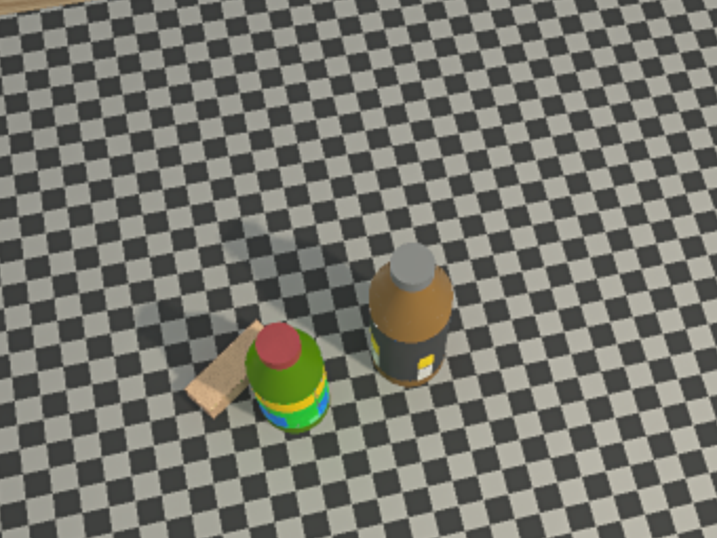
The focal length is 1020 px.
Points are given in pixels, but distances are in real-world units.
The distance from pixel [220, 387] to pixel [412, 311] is 192 millimeters.
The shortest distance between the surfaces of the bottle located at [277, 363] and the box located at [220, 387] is 9 millimeters.
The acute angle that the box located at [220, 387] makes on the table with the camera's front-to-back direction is 47 deg.
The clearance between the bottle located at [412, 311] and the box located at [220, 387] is 71 millimeters.
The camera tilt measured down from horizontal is 66 deg.
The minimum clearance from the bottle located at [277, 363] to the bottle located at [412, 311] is 42 millimeters.
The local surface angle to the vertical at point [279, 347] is 90 deg.
